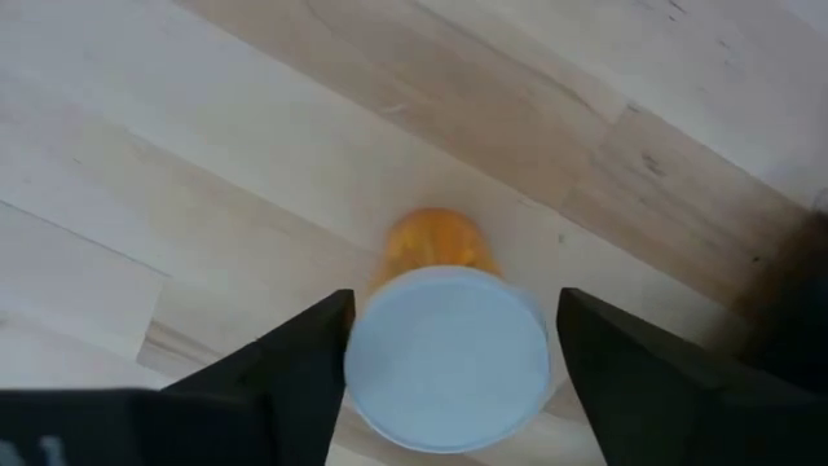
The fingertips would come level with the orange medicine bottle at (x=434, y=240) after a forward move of 0.8 inches.
